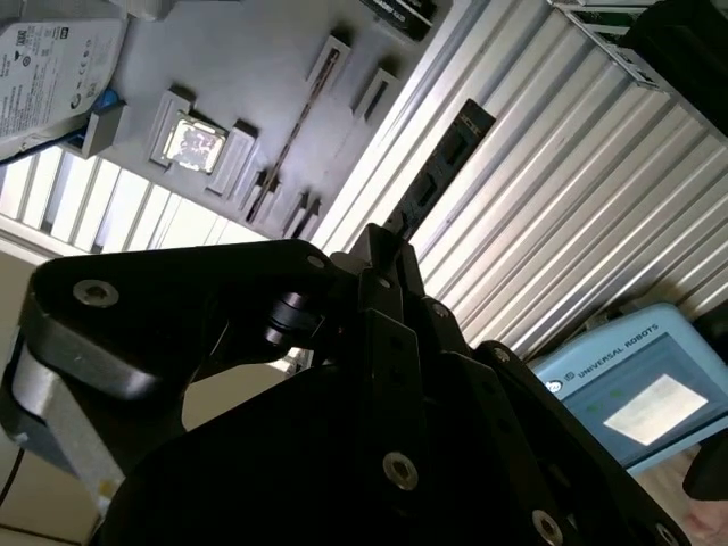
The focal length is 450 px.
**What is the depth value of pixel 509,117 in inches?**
Pixel 509,117 sits about 12.8 in away.

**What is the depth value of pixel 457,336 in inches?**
Pixel 457,336 sits about 4.6 in away.

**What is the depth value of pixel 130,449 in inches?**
Pixel 130,449 sits about 2.5 in away.

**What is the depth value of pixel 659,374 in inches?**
Pixel 659,374 sits about 16.3 in away.

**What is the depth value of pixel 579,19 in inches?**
Pixel 579,19 sits about 10.8 in away.

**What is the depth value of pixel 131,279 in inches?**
Pixel 131,279 sits about 3.1 in away.

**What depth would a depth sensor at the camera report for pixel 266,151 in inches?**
Looks like 12.9 in.

